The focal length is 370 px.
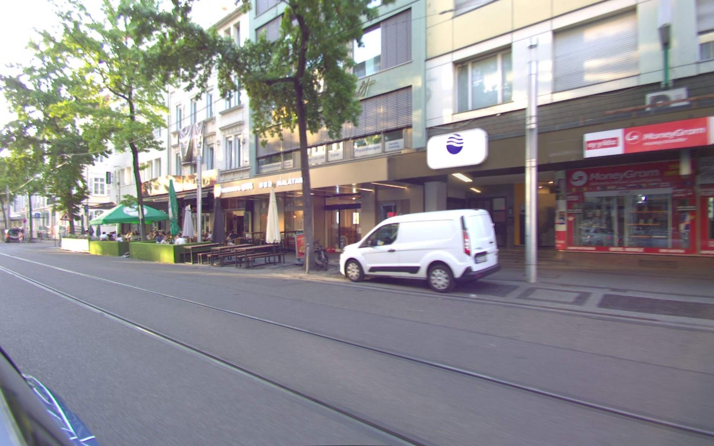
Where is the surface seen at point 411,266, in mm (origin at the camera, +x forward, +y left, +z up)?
(8893, -1435, -1045)

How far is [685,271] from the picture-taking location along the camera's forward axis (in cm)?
967

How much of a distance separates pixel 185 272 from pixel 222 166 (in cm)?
1245

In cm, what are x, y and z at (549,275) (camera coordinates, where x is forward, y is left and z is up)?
(988, -527, -138)

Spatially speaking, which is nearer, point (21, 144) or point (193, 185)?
point (193, 185)

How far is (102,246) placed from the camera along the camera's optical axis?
23.4 meters

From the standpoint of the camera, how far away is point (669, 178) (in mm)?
9911

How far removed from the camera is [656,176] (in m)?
10.1

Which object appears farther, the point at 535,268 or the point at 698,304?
the point at 535,268

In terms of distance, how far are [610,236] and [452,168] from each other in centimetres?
495

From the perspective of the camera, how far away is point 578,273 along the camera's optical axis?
394 inches

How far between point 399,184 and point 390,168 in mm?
2777

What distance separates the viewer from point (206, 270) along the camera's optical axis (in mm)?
13853

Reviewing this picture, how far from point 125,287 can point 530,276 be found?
10.9 m

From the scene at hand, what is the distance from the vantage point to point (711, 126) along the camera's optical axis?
7.50 meters

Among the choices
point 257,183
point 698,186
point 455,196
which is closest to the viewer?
point 698,186

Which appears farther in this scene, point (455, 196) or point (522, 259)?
point (455, 196)

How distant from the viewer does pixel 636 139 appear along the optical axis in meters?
8.31

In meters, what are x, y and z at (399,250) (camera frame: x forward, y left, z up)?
(9.14, -1.17, -0.69)

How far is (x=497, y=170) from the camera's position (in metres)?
11.7

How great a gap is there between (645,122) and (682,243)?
383cm

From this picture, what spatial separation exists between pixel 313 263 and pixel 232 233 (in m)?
9.91

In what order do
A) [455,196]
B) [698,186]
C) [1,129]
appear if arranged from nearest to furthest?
[698,186]
[455,196]
[1,129]
